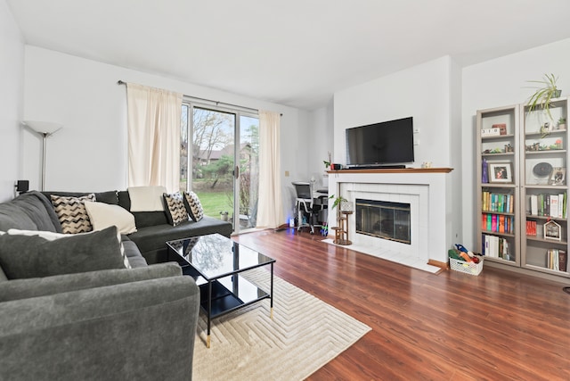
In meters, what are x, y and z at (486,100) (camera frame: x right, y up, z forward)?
(2.56, 1.14, 3.19)

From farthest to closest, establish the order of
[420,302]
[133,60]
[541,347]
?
1. [133,60]
2. [420,302]
3. [541,347]

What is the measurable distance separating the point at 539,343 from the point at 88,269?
8.53 feet

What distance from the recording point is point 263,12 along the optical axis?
2254 millimetres

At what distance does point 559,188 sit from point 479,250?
3.36 ft

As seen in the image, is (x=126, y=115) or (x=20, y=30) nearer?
(x=20, y=30)

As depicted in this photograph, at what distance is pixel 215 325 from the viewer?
6.04ft

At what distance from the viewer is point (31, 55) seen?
2.86m

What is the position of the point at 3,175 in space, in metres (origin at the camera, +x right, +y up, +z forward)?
(-2.47, 0.13, 2.20)

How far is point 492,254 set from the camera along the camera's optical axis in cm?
305

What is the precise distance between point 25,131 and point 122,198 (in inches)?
47.5

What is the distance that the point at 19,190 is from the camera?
8.34ft

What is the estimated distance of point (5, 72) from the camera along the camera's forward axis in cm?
218

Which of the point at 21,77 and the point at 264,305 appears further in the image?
the point at 21,77

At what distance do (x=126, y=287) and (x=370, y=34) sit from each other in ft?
9.78

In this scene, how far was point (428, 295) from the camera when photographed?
7.54ft

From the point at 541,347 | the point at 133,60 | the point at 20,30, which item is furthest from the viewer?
the point at 133,60

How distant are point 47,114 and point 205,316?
3.04 m

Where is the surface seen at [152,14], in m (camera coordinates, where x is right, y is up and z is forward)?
(-1.21, 1.60, 2.30)

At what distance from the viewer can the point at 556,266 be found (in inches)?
105

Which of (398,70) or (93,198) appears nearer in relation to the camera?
(93,198)

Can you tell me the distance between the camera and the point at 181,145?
3.97 metres

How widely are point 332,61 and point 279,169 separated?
2330 millimetres
